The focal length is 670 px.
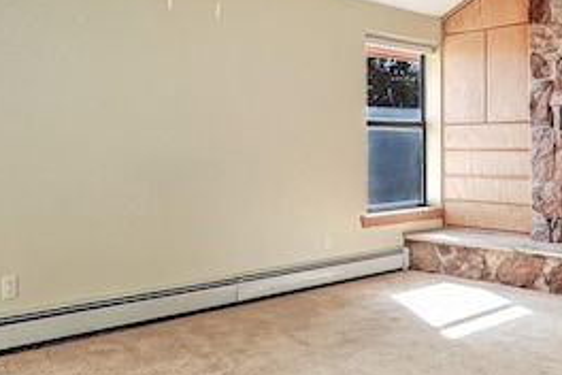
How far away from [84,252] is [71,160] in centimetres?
53

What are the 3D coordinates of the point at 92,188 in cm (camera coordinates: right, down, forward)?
(-110, 0, 377)

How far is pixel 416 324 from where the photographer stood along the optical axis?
4105 millimetres

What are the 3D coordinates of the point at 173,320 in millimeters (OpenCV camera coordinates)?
(-676, 817, 4112)

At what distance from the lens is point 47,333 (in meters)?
3.54

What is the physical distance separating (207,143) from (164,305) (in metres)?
1.08

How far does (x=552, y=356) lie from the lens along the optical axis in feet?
11.7

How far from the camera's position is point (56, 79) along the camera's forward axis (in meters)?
3.57

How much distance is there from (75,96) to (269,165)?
159 cm

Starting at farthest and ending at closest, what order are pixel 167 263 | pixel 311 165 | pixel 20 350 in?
pixel 311 165, pixel 167 263, pixel 20 350

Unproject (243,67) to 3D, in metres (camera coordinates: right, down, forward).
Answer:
(-0.27, -0.84, 4.57)

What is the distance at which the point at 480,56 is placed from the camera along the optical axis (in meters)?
5.89

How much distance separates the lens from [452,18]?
20.0 feet

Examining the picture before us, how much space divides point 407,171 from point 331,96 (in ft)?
4.22

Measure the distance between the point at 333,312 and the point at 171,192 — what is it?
4.26ft

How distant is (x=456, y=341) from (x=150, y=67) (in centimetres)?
238

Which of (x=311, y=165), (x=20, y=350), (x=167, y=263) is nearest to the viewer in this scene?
(x=20, y=350)

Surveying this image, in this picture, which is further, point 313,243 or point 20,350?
point 313,243

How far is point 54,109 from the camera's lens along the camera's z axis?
3.57 meters

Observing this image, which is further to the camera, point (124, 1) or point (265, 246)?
point (265, 246)

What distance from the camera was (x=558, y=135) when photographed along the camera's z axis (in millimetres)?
5386

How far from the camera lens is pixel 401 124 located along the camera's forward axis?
6.05m
